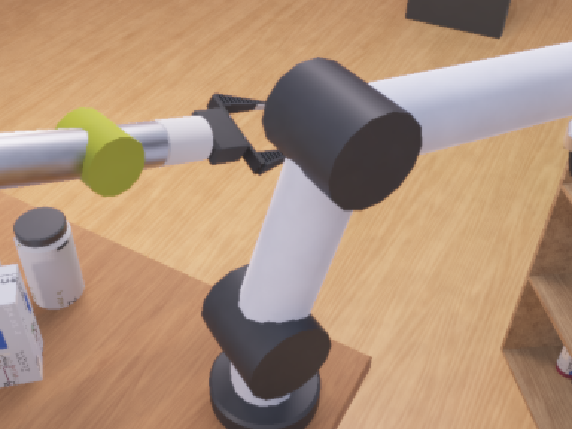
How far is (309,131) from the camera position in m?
0.608

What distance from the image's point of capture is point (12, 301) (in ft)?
2.504

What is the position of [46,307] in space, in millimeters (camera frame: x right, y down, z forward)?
(-333, 130, 940)

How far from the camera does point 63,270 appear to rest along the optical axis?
0.905 m

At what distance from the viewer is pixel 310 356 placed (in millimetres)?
751

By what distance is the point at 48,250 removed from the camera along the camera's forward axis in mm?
871

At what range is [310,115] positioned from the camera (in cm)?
61.1

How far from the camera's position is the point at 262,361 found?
2.311 feet

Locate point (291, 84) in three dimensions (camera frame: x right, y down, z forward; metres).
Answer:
(0.005, -0.120, 0.637)

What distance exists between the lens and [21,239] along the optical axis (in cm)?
86.1

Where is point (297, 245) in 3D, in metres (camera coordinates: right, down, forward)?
(0.010, 0.030, 0.671)

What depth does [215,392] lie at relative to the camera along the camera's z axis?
32.12 inches
